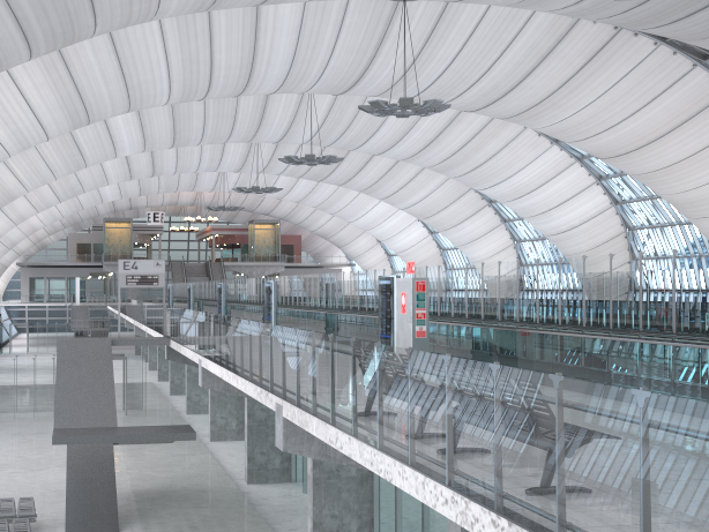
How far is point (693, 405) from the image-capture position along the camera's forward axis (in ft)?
16.5

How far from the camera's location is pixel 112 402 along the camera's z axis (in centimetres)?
2831

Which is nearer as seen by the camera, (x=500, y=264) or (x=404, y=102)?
(x=500, y=264)

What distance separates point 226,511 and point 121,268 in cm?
905

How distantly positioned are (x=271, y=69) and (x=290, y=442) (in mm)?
36187

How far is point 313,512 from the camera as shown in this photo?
2516cm

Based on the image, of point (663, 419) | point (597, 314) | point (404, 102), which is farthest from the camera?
point (404, 102)

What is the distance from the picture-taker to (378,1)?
45.2 m

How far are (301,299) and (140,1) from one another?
1549cm

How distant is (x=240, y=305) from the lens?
48.7m

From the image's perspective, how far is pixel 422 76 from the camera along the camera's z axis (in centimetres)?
5126

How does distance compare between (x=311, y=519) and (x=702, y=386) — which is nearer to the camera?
(x=702, y=386)

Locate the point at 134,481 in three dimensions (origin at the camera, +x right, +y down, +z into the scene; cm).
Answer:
(-752, 738, 3452)

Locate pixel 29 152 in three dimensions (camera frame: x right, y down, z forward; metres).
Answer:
(-19.87, -6.92, 61.70)

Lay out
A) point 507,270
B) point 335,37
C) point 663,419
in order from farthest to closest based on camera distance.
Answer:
1. point 335,37
2. point 507,270
3. point 663,419

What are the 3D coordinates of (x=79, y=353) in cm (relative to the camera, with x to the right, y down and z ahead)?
(-848, 270, 3106)

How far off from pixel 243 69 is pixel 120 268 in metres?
17.5

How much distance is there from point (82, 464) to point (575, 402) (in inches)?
1048

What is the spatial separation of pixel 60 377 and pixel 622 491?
25850 millimetres

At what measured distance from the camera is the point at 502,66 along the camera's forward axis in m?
50.2

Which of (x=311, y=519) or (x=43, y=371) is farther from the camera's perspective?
(x=43, y=371)

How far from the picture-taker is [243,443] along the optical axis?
43.9 meters

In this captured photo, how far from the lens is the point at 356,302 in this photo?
3442cm
